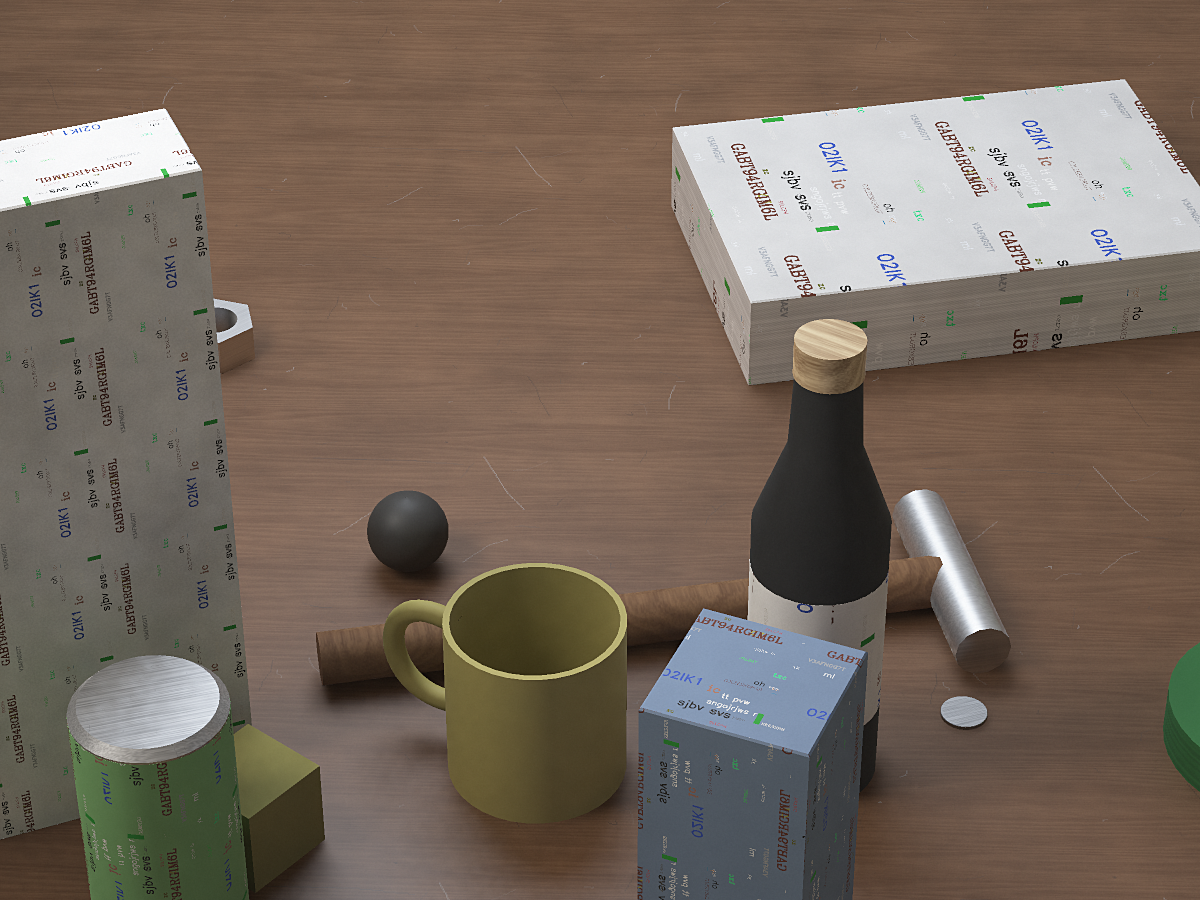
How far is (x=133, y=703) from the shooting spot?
49.37 inches

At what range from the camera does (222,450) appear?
129.5cm

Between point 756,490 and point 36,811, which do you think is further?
point 756,490

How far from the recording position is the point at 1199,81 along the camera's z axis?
1911 millimetres

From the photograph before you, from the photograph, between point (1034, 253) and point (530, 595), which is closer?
point (530, 595)

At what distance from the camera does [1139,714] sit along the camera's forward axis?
1.433 m

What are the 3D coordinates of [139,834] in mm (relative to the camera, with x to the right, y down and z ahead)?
(-186, 155, 1254)

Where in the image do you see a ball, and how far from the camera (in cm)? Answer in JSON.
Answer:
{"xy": [407, 531], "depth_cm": 149.3}

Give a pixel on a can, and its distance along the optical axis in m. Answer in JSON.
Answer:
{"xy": [157, 782], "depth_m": 1.238}

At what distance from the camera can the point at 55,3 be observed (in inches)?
78.57

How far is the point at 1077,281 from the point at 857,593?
395mm

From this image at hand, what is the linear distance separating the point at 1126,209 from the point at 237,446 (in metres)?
0.499

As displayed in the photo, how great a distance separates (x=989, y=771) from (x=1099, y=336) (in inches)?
14.02

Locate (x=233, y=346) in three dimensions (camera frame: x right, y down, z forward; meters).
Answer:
(-0.195, -0.055, 1.653)

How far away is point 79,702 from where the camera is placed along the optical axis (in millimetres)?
1255

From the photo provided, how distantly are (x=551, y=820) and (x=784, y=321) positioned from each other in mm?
363

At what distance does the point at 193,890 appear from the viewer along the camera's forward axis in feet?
4.191

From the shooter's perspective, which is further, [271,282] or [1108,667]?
[271,282]

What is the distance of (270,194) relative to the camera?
180.5 cm
